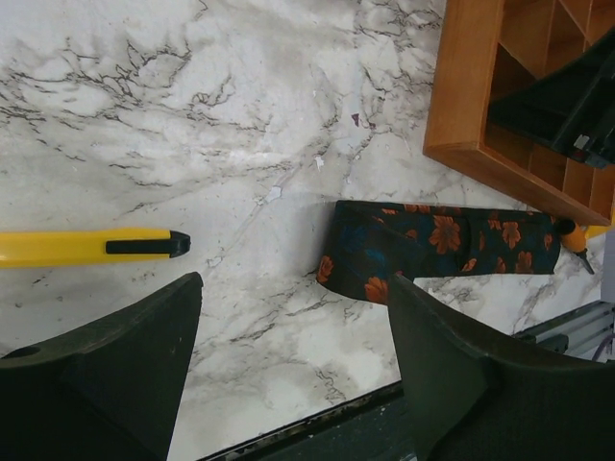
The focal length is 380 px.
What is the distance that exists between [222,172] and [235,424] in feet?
0.493

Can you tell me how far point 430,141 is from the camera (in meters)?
0.308

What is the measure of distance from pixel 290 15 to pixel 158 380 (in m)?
0.215

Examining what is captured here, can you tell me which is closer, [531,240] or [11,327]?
[11,327]

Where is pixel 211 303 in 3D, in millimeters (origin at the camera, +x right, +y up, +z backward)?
(-55, -39, -211)

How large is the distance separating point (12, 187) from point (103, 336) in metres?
0.111

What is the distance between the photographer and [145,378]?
0.321 ft

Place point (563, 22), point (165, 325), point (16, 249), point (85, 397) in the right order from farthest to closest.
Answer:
point (563, 22) > point (16, 249) > point (165, 325) > point (85, 397)

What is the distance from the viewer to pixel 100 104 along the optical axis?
0.170 m

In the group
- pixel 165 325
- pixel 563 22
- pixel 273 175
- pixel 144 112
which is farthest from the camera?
pixel 563 22

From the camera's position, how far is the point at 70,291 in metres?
0.169

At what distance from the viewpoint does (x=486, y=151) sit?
0.281 metres

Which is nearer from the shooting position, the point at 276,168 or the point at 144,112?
the point at 144,112

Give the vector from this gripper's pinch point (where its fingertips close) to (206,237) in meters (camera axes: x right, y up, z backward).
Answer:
(-0.050, 0.017, -0.057)

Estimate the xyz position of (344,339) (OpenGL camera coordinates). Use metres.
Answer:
(0.025, -0.077, -0.276)

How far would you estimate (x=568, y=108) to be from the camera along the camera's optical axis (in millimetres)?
276

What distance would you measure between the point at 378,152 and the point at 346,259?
3.84 inches

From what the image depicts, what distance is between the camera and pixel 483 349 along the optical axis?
0.075 metres

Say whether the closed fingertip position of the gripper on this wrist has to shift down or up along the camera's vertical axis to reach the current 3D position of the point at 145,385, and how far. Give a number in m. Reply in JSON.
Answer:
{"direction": "down", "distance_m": 0.021}

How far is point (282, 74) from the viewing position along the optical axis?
0.227 meters

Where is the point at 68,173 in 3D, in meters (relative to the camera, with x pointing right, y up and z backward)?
(-0.107, 0.027, -0.165)

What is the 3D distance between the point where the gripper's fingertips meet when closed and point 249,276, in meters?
0.081

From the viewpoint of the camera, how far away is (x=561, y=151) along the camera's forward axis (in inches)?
11.02

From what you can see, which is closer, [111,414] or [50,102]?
[111,414]

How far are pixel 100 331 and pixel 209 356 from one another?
0.437 ft

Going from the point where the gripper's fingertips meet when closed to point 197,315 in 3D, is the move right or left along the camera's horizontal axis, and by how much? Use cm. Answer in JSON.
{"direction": "left", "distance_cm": 3.6}

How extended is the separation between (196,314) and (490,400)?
107mm
